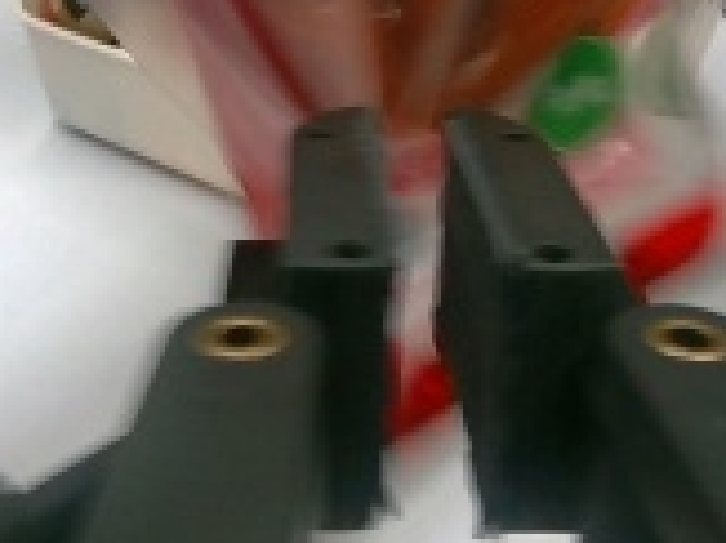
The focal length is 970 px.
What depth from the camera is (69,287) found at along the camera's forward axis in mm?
303

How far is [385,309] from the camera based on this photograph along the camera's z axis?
0.264 ft

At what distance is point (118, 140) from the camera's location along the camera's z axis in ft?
1.152

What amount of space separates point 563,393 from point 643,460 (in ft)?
0.046

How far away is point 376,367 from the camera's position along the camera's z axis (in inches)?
3.20

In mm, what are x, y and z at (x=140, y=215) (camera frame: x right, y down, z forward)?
(-77, -19, 333)

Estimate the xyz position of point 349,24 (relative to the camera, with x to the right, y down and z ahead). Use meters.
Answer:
(-0.002, -0.030, 0.116)

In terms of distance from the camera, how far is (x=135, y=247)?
320mm

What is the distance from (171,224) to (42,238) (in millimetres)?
43

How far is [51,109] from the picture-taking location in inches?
15.22

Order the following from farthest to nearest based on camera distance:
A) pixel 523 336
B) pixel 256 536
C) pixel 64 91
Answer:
1. pixel 64 91
2. pixel 523 336
3. pixel 256 536

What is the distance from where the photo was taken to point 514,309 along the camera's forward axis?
0.077 m

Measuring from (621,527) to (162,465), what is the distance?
34 millimetres

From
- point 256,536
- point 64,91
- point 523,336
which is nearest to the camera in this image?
point 256,536

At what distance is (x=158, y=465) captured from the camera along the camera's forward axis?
2.36 inches

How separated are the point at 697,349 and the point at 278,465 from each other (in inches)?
1.33

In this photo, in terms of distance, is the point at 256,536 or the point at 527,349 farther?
the point at 527,349

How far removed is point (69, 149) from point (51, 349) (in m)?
0.109

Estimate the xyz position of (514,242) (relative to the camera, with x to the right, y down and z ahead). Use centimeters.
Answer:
(1.3, -0.2, 8.1)

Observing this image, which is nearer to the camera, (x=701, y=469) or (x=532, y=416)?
(x=701, y=469)

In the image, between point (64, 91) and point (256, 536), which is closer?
point (256, 536)

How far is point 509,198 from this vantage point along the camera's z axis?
89 millimetres
